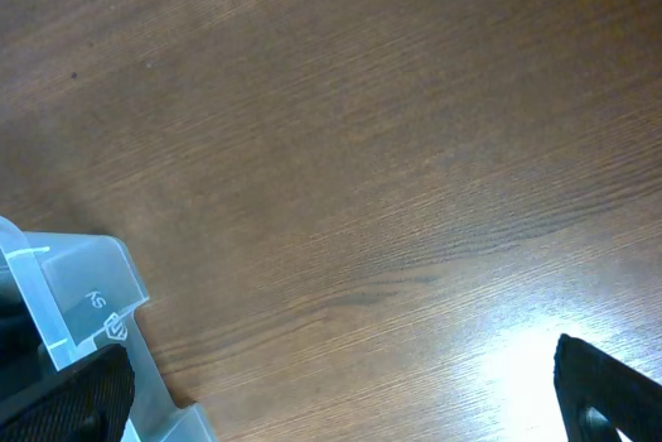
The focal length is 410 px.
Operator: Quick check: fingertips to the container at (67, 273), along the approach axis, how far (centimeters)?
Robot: 14.9 centimeters
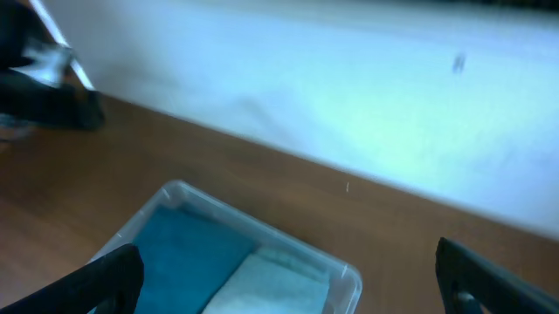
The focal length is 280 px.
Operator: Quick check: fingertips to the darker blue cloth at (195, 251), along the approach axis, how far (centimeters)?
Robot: 28.8 centimeters
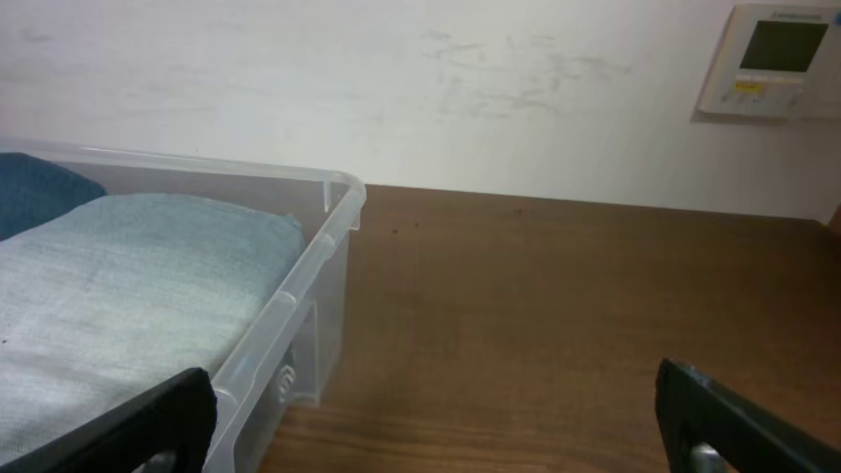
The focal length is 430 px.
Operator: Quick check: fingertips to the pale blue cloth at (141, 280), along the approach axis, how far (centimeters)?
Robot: 11.5 centimeters
